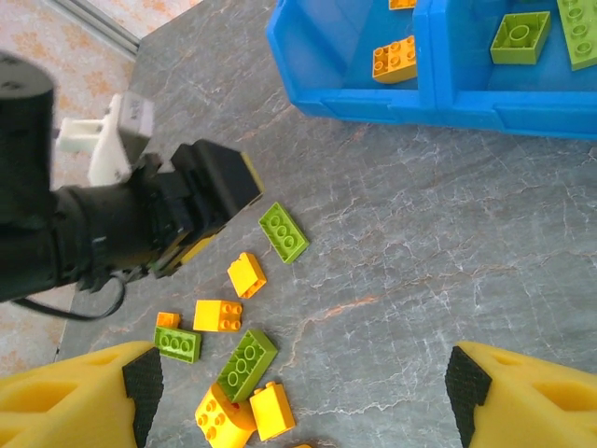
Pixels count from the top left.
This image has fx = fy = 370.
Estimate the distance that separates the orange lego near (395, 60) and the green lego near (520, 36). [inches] 4.1 inches.
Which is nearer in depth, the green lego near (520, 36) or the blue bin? The green lego.
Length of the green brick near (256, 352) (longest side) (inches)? 2.7 inches.
